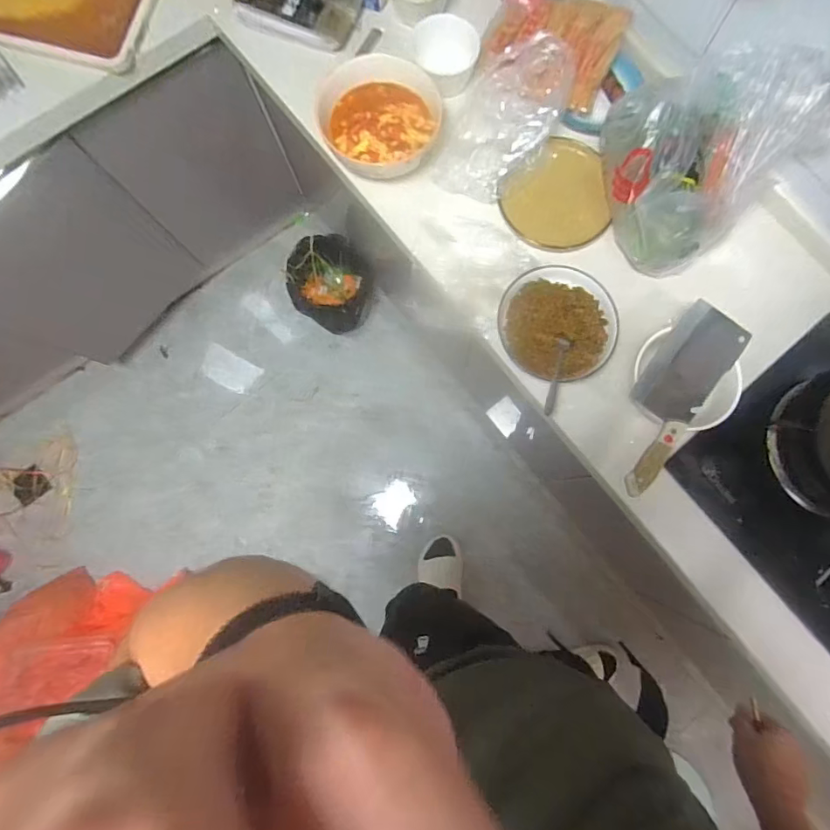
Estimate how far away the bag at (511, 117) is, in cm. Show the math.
Edges: (548, 34), (467, 196)
Real size ≈ 31.4 cm
Apparent size = √((548 - 467)² + (196 - 34)²) = 181 px
Focal length ≈ 490 px
Depth = focal length · real size / apparent size = 490 · 31.4 / 181 = 85.0 cm
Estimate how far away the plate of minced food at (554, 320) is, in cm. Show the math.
Edges: (497, 323), (618, 323)
Real size ≈ 20.0 cm
Apparent size = 618 - 497 = 121 px
Depth = focal length · real size / apparent size = 490 · 20.0 / 121 = 81.0 cm
